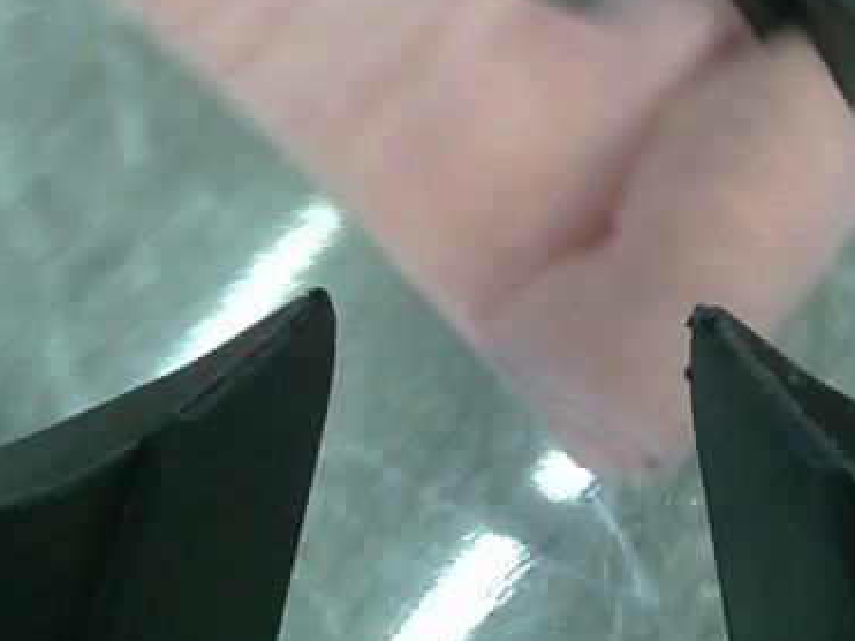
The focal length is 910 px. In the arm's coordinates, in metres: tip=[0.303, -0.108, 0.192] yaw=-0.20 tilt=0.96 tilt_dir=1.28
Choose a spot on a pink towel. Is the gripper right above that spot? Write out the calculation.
Pink towel: pixel (572, 176)
Where the gripper would land: (468, 301)
Error right in the picture ≈ 0.038 m
Error up in the picture ≈ 0.046 m
Picture right, in the arm's axes = (cos(yaw), sin(yaw)) = (cos(-0.20), sin(-0.20)) = (0.980, -0.199)
Picture up, in the arm's axes = (-sin(yaw), cos(yaw)) = (0.199, 0.980)
Move = error right * picture right + error up * picture up = 0.038 * (0.980, -0.199) + 0.046 * (0.199, 0.980) = (0.046, 0.038) m
New position = tip + move = (0.303, -0.108) + (0.046, 0.038) = (0.349, -0.070) m
Distance to move = sqrt(0.046^2 + 0.038^2) = 0.060 m
Lined up (within 0.02 m)? 0.060 >= 0.02, so no
